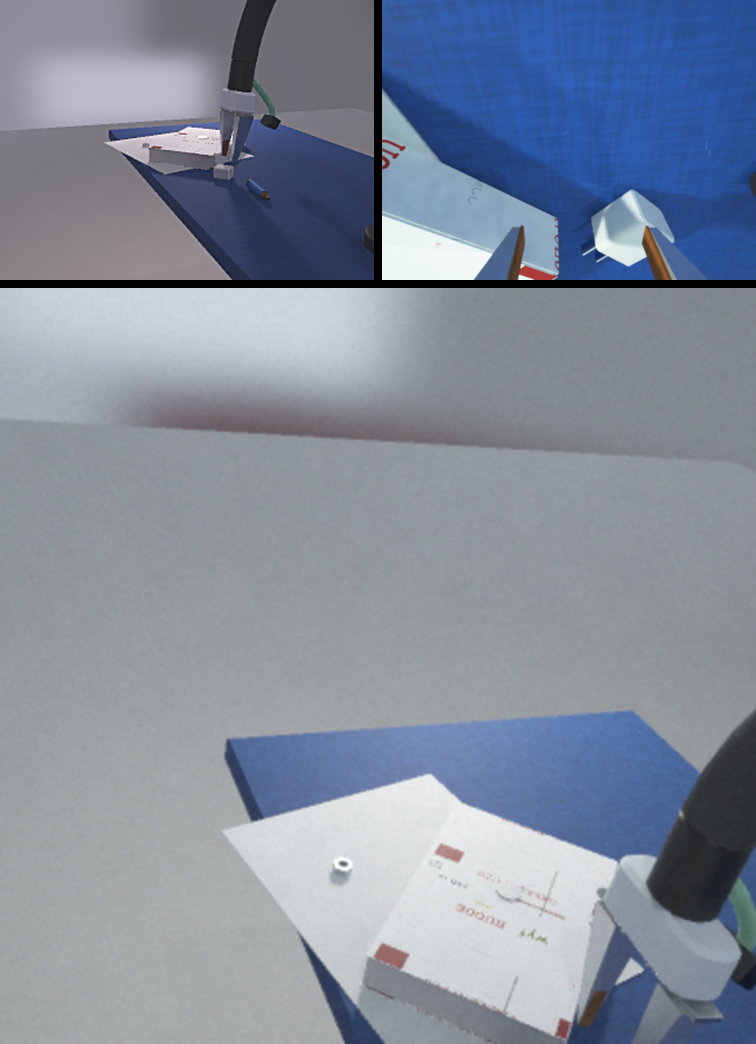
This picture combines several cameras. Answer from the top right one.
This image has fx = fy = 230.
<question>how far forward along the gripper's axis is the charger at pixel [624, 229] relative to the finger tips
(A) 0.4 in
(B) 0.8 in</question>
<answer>(A)</answer>
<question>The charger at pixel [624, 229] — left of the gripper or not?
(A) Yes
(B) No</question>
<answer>(B)</answer>
